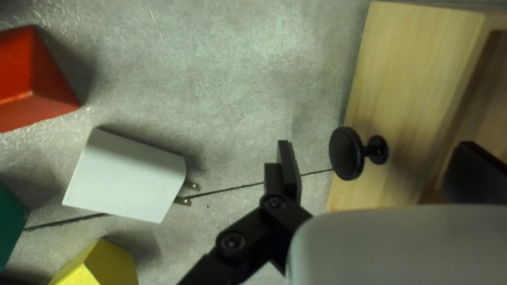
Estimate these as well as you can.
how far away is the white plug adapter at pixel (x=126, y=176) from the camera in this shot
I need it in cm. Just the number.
14.6
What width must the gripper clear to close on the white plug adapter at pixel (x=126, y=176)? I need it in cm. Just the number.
5.2
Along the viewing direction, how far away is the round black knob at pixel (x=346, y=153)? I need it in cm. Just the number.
16.4
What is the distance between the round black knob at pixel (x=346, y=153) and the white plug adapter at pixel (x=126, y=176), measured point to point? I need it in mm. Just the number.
122
